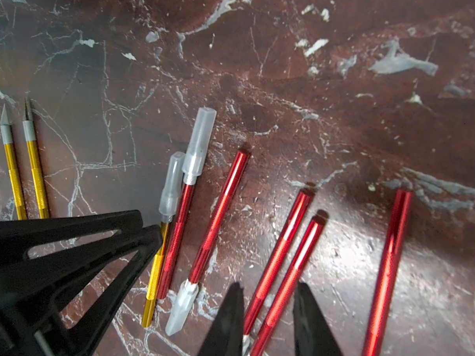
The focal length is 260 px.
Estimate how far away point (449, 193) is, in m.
0.112
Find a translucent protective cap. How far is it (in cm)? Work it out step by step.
Location: (206, 114)
Edge pixels: (188, 184), (208, 107)
Span in the image = sqrt((208 - 188)**2 + (184 - 107)**2) = 80 px
Real span ~ 4.9 cm
Distance = focal length * real span / span in the image = 260 * 4.9 / 80 = 15.9 cm
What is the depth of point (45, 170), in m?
0.274
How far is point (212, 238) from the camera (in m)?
0.171
